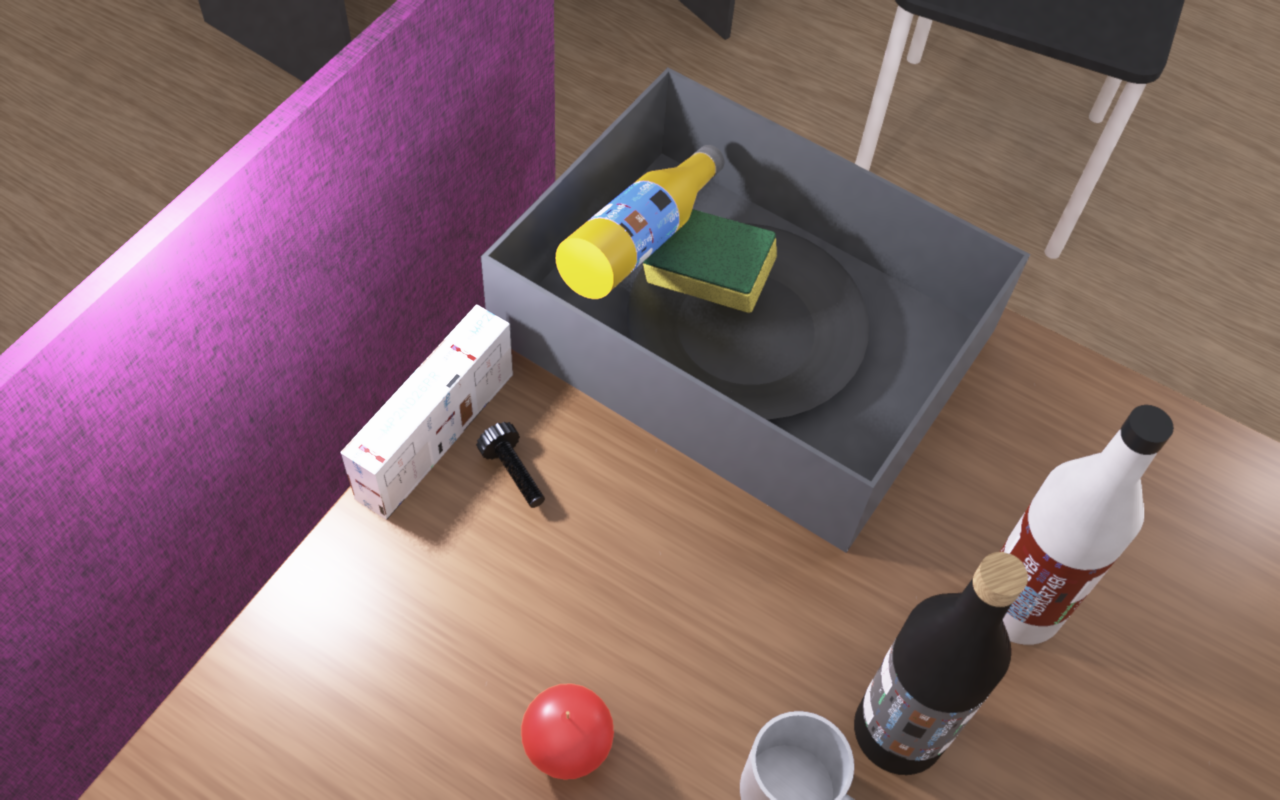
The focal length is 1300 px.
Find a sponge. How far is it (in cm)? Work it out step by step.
Location: (715, 260)
Opposite edges: (698, 297), (722, 217)
Size in the image = √((722 - 698)² + (297 - 217)²) = 84 px
Actual size ≈ 8.1 cm
Distance = focal length × actual size / size in the image = 1300 × 8.1 / 84 = 125.4 cm
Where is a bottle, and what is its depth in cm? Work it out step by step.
Location: (1081, 525)
Opposite edges: (1041, 487), (1121, 553)
Size in the image = √((1121 - 1041)² + (553 - 487)²) = 104 px
Actual size ≈ 7.4 cm
Distance = focal length × actual size / size in the image = 1300 × 7.4 / 104 = 92.5 cm
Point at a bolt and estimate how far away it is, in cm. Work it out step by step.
Location: (503, 449)
Opposite edges: (489, 428), (540, 504)
Size in the image = √((540 - 489)² + (504 - 428)²) = 92 px
Actual size ≈ 8.3 cm
Distance = focal length × actual size / size in the image = 1300 × 8.3 / 92 = 117.3 cm
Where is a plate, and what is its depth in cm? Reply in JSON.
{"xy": [768, 342], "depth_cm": 126.2}
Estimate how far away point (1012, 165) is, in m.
2.511
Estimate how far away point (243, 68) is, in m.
2.552
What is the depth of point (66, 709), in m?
1.201
